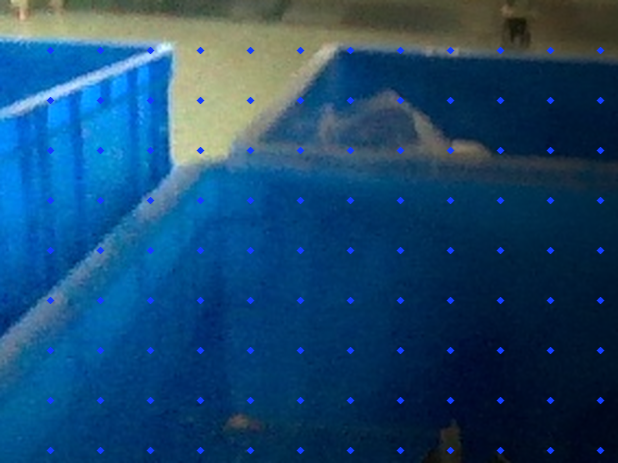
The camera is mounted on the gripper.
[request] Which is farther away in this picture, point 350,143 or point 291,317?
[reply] point 350,143
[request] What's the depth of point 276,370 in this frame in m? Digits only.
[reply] 0.511
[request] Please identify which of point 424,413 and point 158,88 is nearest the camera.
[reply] point 424,413
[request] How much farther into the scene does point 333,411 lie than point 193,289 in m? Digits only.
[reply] 0.068
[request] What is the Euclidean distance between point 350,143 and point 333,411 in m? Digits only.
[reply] 0.260
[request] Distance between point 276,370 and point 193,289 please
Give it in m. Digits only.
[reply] 0.092
